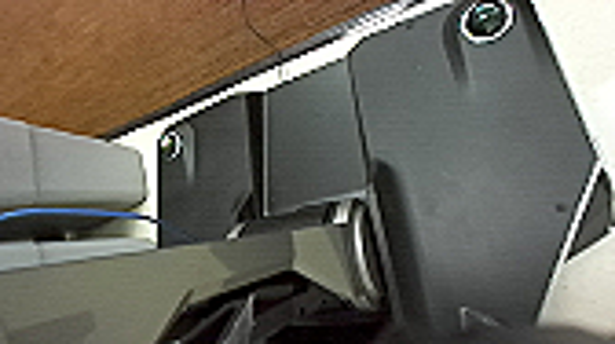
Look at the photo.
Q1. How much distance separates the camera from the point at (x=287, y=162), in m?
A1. Around 0.537 m

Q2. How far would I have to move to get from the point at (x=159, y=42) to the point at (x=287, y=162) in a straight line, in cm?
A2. Around 70.3 cm

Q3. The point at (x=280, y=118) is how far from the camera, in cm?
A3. Around 56.5 cm

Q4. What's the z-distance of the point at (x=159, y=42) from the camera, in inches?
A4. Around 38.5 in

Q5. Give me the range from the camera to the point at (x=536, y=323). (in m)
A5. Around 0.327 m

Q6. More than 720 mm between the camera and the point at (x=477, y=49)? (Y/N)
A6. N

